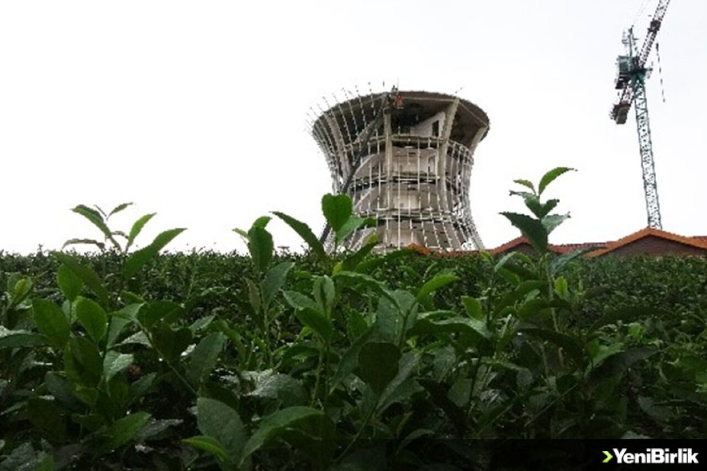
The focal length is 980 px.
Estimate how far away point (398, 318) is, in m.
0.829
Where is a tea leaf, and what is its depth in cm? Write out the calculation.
Position in the image: (278, 426)
Endpoints: (240, 458), (310, 407)
Size in the image = √((310 - 240)² + (458 - 407)²) = 87 px
Physical size ≈ 7.0 cm
Depth = focal length · physical size / size in the image = 980 · 7.0 / 87 = 78.9 cm
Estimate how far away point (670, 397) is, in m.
0.865
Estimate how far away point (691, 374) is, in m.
0.868
